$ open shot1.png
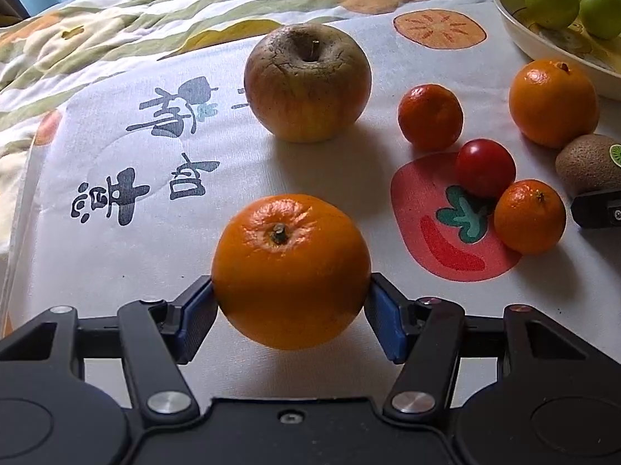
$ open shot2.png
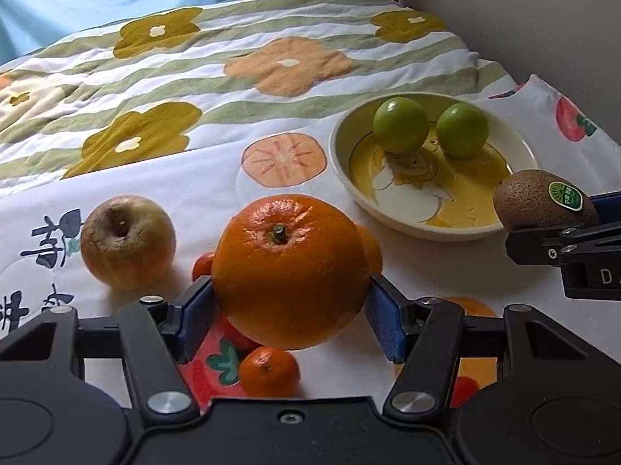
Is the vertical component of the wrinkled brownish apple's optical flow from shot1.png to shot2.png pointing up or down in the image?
down

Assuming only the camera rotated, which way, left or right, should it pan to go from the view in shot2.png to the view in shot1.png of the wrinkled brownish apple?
left

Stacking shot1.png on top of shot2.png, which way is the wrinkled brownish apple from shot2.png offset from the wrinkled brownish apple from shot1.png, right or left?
left

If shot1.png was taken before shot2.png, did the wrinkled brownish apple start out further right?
yes

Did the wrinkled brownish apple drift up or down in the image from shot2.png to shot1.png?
up

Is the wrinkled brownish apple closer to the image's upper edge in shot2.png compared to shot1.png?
no

